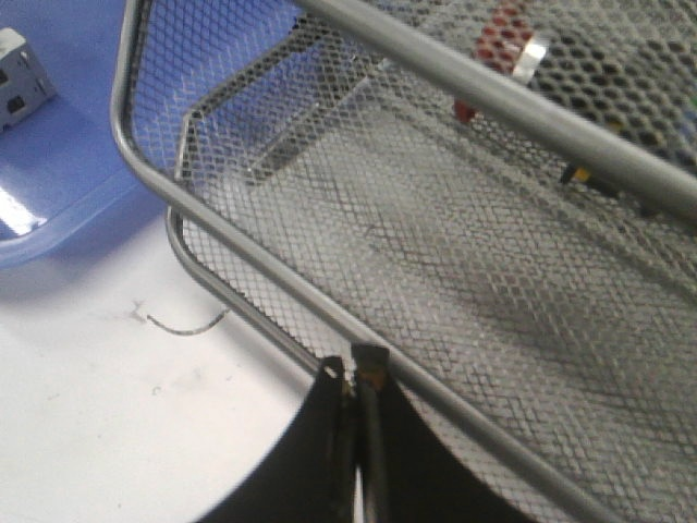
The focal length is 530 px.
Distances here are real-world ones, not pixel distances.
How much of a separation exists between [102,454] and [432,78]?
184mm

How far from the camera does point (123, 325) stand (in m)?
0.23

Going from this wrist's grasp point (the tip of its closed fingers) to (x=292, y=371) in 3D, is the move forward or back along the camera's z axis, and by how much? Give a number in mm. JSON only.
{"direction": "forward", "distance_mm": 105}

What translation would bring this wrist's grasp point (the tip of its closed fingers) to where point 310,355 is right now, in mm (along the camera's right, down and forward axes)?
(-15, 4, 63)

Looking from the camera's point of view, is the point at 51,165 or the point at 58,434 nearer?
the point at 58,434

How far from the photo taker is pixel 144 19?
15.6 cm

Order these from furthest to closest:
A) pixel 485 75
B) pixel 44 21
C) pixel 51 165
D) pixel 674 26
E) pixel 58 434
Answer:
pixel 44 21
pixel 51 165
pixel 58 434
pixel 674 26
pixel 485 75

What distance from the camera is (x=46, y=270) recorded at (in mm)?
239

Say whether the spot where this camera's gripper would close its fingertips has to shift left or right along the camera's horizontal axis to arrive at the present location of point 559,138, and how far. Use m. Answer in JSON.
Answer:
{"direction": "right", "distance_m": 0.031}

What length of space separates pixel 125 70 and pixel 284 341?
9.7 cm

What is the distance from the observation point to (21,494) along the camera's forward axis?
0.634 ft

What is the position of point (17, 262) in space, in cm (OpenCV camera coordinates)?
(-12.7, 0.5, 20.9)

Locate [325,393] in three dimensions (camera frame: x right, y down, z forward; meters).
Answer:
(-0.004, 0.025, 0.094)

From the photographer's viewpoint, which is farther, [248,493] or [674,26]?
[674,26]

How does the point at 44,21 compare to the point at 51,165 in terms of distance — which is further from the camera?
the point at 44,21

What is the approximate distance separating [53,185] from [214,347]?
0.12 metres

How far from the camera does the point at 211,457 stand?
0.662 ft

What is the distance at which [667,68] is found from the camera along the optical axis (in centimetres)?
10.3

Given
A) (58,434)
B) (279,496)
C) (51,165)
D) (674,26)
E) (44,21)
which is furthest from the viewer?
(44,21)

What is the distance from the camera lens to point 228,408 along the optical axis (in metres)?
0.21

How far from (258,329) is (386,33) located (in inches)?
4.70

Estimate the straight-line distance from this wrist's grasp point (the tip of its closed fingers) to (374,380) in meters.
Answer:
0.02

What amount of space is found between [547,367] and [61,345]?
0.20 m

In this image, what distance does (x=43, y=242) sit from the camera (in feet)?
0.70

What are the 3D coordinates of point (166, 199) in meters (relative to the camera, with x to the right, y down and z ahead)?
(-0.050, -0.014, 0.149)

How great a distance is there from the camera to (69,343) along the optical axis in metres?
0.22

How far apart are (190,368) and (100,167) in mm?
116
